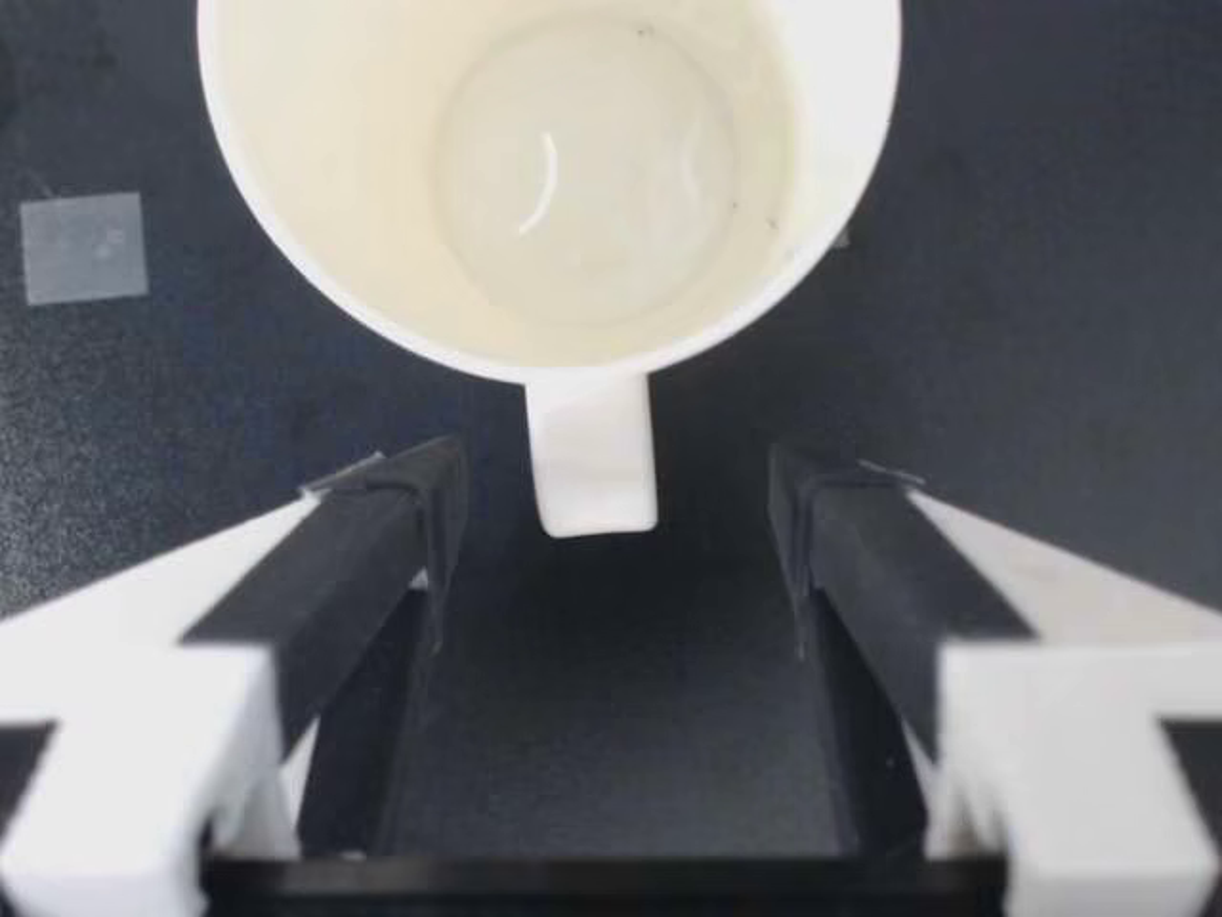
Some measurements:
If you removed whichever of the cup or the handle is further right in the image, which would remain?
the cup
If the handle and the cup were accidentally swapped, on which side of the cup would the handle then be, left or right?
left
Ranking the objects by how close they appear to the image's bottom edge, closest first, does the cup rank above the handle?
no
